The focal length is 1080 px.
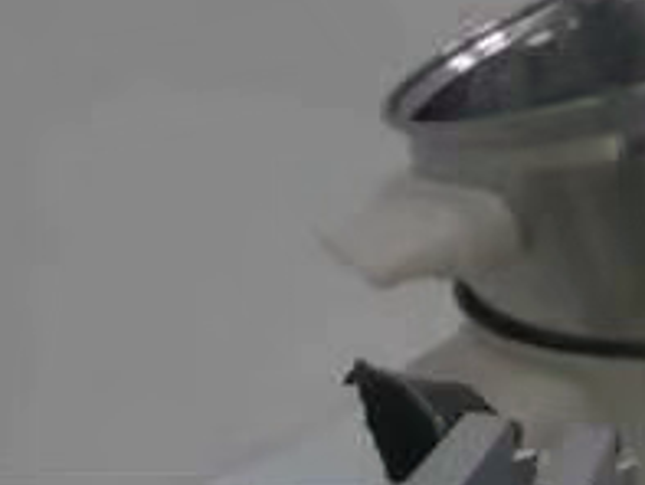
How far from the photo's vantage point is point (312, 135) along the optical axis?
65.0 cm

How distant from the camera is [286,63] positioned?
637 millimetres

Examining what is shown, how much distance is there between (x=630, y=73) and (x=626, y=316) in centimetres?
20.7

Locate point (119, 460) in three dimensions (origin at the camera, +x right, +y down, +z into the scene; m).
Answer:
(-0.123, 0.130, 0.650)

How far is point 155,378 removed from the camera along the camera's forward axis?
648 millimetres

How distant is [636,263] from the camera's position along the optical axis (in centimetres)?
29.7

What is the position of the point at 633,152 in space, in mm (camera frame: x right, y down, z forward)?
(73, -23, 282)

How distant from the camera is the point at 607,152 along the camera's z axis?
0.286 meters

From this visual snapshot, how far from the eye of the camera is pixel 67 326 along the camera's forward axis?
62.3 cm

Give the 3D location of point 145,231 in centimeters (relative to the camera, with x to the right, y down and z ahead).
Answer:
(-10.5, -0.6, 62.7)

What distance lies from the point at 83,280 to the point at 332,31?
0.207 meters

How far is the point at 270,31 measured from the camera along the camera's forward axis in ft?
2.069

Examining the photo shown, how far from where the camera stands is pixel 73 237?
2.012 ft

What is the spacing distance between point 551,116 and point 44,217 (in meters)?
0.383

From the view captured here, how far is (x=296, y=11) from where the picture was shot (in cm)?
63.5

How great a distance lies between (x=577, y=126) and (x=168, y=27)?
36.7 cm
